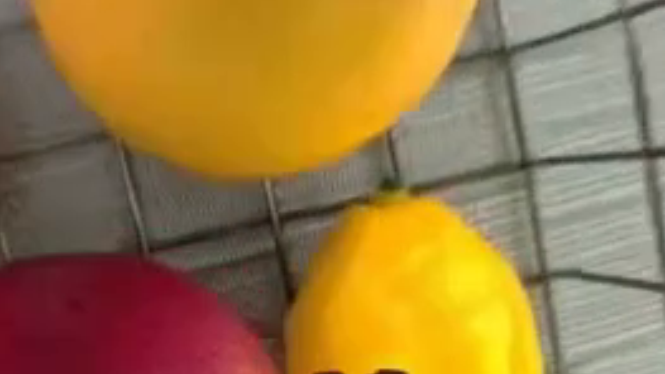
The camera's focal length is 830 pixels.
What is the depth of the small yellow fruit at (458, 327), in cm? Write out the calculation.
Real size ≈ 5.1 cm
Endpoints: (307, 278), (543, 356)
Size in the image = √((543 - 307)² + (356 - 278)²) = 249 px
Distance from the camera = focal length × real size / size in the image = 830 × 5.1 / 249 = 17.0 cm
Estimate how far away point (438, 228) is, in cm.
16.5
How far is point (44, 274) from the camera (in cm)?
14.7
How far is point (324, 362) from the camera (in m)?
0.156
